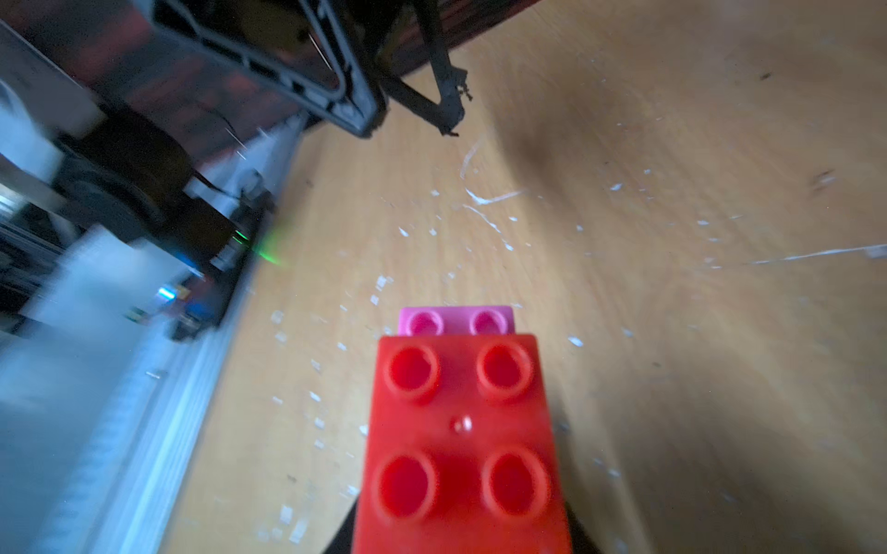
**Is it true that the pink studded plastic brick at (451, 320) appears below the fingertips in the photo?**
no

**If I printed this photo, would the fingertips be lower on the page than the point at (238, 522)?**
no

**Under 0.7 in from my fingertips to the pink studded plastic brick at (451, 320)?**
no

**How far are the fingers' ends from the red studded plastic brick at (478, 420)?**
about 4.3 cm

